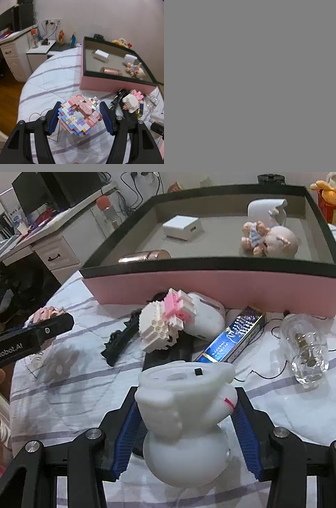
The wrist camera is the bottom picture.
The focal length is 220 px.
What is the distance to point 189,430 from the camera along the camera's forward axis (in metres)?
0.083

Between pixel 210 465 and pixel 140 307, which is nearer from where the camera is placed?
pixel 210 465

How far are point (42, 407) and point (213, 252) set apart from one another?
0.944 feet

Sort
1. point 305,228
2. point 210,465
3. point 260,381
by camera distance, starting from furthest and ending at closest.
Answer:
point 305,228 > point 260,381 > point 210,465

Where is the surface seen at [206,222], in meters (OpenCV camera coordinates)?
(0.063, -0.203, 0.326)

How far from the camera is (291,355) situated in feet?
0.475

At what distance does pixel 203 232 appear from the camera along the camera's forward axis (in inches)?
12.05

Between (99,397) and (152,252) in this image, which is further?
(152,252)

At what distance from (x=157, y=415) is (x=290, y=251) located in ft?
0.650

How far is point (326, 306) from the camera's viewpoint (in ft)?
0.502

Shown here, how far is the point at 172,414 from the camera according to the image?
3.19 inches

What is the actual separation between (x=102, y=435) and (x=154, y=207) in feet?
1.343

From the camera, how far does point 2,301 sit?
1261mm

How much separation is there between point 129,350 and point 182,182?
115.6 centimetres

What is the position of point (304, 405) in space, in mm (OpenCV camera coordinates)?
(99, 49, 129)

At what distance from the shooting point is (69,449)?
0.067 meters

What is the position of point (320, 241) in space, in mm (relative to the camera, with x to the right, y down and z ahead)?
(173, -114, 182)

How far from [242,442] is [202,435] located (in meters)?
0.019

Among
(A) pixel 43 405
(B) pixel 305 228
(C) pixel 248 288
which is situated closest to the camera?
(C) pixel 248 288

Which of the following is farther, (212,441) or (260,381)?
(260,381)

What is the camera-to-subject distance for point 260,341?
0.572 ft

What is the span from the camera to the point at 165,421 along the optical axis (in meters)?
0.081

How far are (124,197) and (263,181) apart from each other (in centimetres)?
85.4
